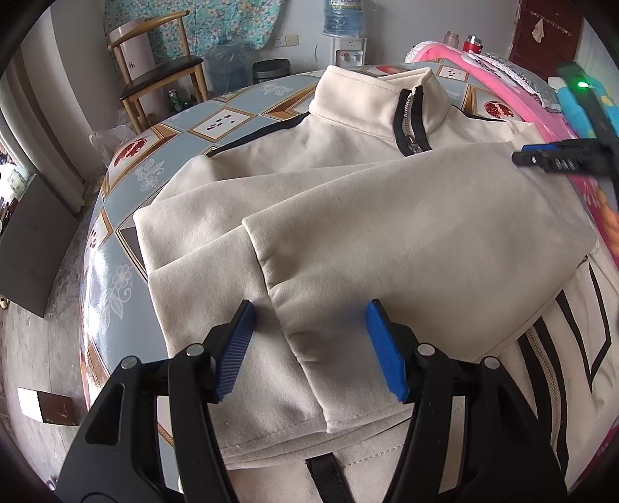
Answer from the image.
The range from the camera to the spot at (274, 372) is 3.9 in.
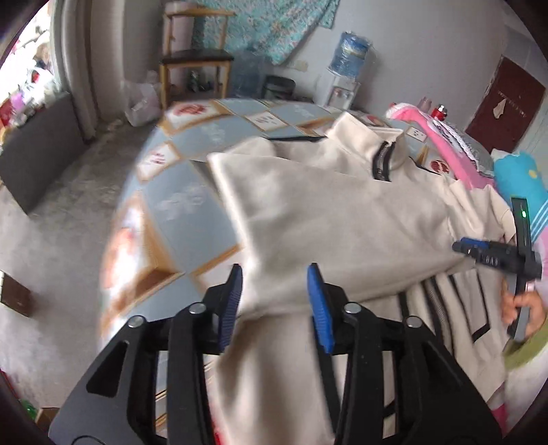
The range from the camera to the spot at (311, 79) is 60.7 in.
